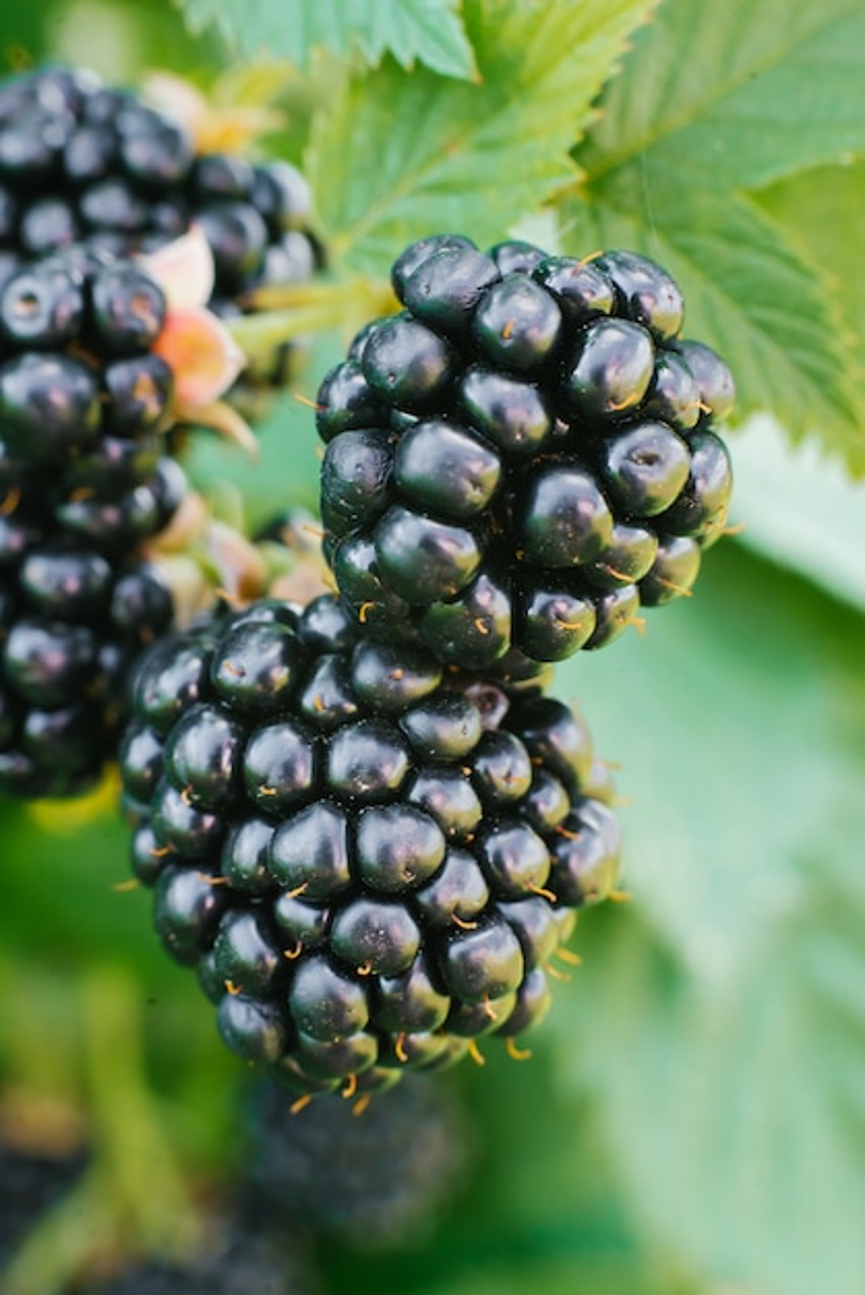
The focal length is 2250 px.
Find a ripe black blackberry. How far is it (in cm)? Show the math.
Location: (356, 840)
Edge pixels: (150, 654), (543, 1010)
Apparent size = √((543 − 150)² + (1010 − 654)²) = 530 px
Physical size ≈ 2.5 cm
Depth = focal length × physical size / apparent size = 2250 × 2.5 / 530 = 10.6 cm
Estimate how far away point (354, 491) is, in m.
0.101
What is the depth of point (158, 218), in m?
0.133
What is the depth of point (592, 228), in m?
0.122
